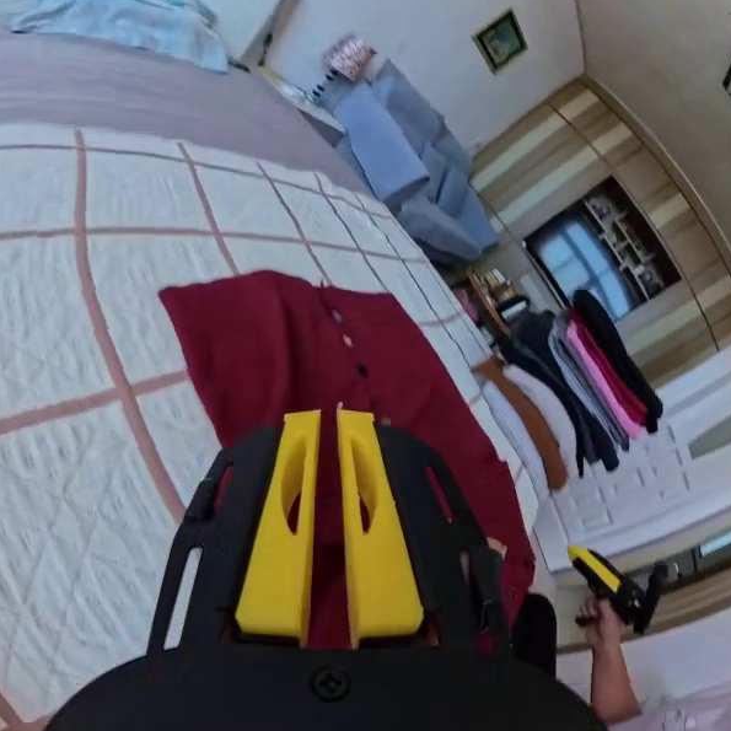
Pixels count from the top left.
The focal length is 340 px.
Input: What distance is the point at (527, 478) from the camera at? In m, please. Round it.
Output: 0.81 meters
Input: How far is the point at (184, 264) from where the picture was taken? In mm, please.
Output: 377 millimeters
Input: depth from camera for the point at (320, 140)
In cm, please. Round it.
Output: 121 centimeters
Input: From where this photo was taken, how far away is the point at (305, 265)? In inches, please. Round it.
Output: 23 inches
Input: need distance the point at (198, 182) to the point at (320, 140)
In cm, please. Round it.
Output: 92 centimeters
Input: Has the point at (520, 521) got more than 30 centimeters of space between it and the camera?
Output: Yes
